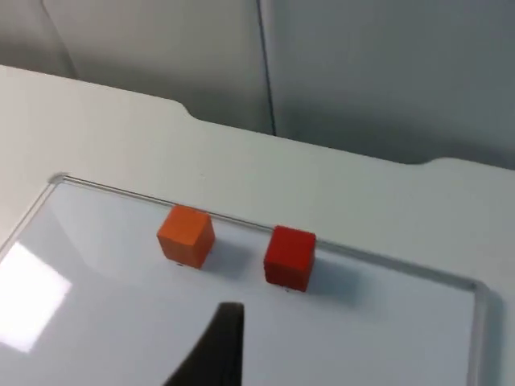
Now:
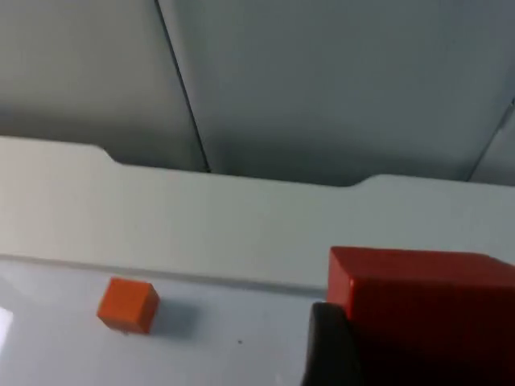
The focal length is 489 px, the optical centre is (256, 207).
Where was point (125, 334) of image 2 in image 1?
[180, 265]
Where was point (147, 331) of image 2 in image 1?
[200, 266]
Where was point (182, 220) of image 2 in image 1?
[245, 174]
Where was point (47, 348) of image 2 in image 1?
[104, 265]
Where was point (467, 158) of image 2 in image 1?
out of view
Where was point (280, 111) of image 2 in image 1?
[355, 77]
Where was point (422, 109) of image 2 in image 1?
[499, 84]
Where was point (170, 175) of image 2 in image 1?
[239, 135]
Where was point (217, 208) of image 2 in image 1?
[280, 167]
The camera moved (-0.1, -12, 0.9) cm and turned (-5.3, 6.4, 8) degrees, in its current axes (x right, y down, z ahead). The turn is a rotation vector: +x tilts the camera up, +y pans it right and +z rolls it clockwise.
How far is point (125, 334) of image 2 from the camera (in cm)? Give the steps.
Match in image 1: (180, 265)
Lens distortion: small
Without the rotation = (180, 265) rotated by (5.3, -6.4, -8) degrees = (130, 234)
Shift in y = 234 - 334 = -100 px
Pixels from centre = 234 - 207 = 27 px
Depth = (focal length * move down - pixels from centre * move ahead) / shift = (489 * (-12) - 27 * 0.9) / (-100) = (-5868 - 24.3) / (-100) = -5892.3 / (-100) = 58.9 cm
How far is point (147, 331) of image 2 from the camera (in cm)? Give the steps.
Match in image 1: (200, 266)
Lens distortion: small
Without the rotation = (200, 266) rotated by (5.3, -6.4, -8) degrees = (150, 232)
Shift in y = 232 - 331 = -99 px
Pixels from centre = 232 - 207 = 25 px
Depth = (focal length * move down - pixels from centre * move ahead) / shift = (489 * (-12) - 25 * 0.9) / (-99) = (-5868 - 22.5) / (-99) = -5890.5 / (-99) = 59.5 cm
